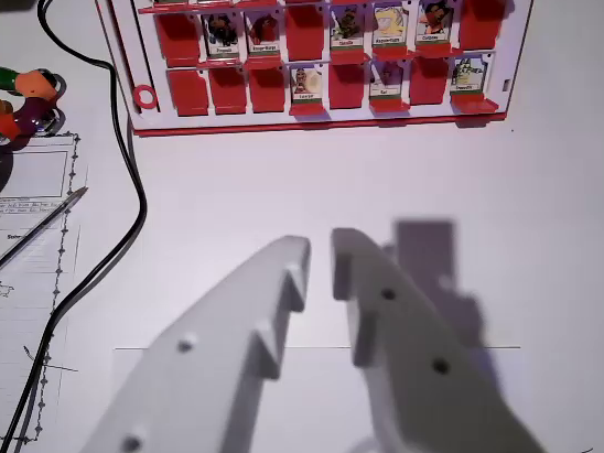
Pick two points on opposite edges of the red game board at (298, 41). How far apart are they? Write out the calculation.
Physical size: about 30.0 cm
Opposite edges: (109, 41), (522, 41)
Apparent size = 522 - 109 = 413 px
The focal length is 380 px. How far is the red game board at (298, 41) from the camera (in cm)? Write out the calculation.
Depth = focal length * physical size / apparent size = 380 * 30.0 / 413 = 27.6 cm
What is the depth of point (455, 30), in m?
0.27
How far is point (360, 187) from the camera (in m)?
0.31
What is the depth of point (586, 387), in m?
0.26
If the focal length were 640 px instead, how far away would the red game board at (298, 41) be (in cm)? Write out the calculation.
Depth = focal length * physical size / apparent size = 640 * 30.0 / 413 = 46.5 cm
